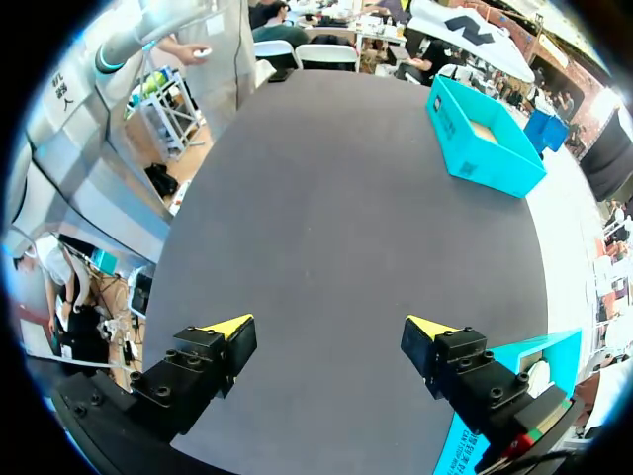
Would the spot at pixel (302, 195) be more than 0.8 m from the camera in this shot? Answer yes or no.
No
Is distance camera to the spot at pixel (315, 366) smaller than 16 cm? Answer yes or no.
No
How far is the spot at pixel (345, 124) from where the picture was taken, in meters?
It's about 0.507 m away.
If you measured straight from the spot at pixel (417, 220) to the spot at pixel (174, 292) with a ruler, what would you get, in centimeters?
The distance is about 51.3 cm.
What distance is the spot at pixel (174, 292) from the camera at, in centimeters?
It's about 32.4 cm away.
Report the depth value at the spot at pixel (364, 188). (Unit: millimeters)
That's 418 mm.
